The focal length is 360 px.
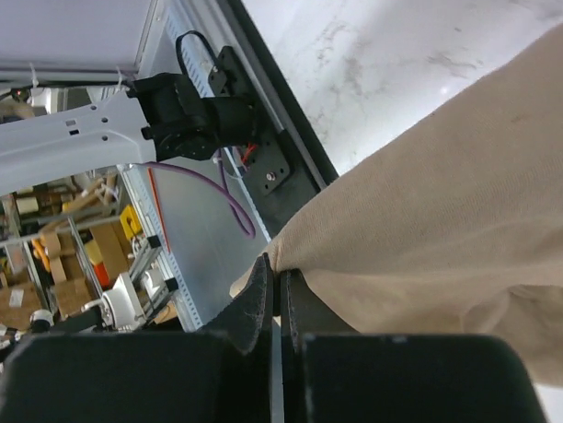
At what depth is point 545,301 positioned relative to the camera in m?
0.251

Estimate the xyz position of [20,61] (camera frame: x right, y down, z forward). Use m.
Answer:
(-0.445, -0.256, 0.613)

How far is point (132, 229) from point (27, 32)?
10.765 feet

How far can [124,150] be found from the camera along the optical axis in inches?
14.06

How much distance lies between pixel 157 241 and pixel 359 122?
0.613 m

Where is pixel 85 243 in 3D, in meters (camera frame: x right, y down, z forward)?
(-1.977, 0.324, 3.604)

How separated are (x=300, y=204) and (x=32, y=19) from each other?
518 mm

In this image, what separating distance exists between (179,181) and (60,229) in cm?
349.6

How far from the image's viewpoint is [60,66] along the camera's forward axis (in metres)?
0.654

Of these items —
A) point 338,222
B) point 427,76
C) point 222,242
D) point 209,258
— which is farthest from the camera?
point 209,258

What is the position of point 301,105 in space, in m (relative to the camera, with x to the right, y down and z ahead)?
(0.023, -0.121, 0.412)

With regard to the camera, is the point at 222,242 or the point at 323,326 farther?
the point at 222,242

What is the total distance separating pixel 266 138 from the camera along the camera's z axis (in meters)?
0.453

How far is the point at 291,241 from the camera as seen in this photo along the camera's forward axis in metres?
0.132

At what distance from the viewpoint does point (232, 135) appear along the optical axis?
43.8 centimetres

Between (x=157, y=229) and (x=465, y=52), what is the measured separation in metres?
0.712

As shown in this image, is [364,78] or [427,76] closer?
[427,76]

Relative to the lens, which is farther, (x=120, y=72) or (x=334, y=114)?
(x=120, y=72)

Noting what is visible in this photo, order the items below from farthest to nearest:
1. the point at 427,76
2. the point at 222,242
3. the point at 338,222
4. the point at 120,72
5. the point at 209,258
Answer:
the point at 120,72 → the point at 209,258 → the point at 222,242 → the point at 427,76 → the point at 338,222

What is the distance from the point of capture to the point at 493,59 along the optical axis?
0.847 ft

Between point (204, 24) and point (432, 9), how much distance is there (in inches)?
13.58

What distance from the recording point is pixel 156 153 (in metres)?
0.381

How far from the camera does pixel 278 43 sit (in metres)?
0.416
